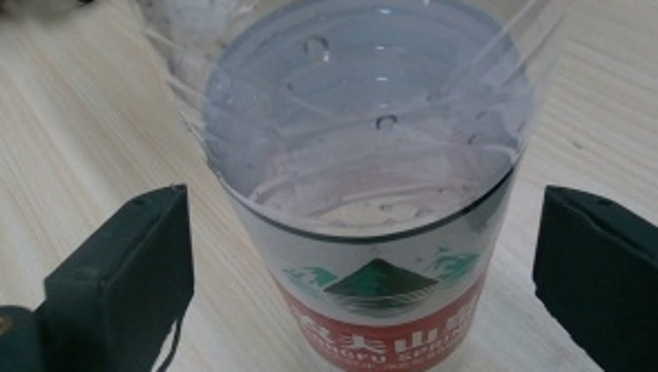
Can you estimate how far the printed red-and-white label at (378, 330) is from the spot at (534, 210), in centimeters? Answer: Around 13.4 centimeters.
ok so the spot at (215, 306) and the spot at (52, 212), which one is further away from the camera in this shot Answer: The spot at (52, 212) is further.
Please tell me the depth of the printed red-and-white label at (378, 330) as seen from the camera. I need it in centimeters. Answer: The depth is 11.0 centimeters.
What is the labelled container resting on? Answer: The container is on a pale surface with a wood-grain look.
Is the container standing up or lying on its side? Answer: Standing upright
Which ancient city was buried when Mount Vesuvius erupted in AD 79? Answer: Pompeii
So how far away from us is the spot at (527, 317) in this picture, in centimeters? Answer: I'd say 18.7 centimeters.
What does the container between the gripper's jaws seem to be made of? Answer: Clear plastic
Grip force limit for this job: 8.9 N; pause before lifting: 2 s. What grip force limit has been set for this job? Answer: 8.9 N
